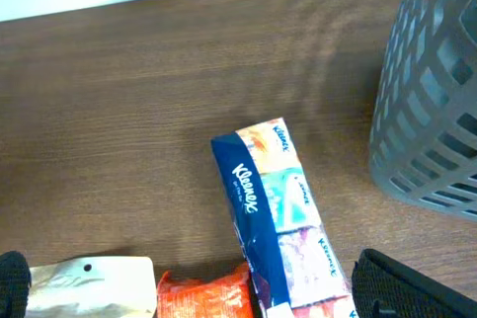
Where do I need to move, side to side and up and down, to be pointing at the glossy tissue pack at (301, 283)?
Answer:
right 77mm, down 121mm
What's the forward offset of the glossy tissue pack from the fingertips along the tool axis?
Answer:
about 104mm
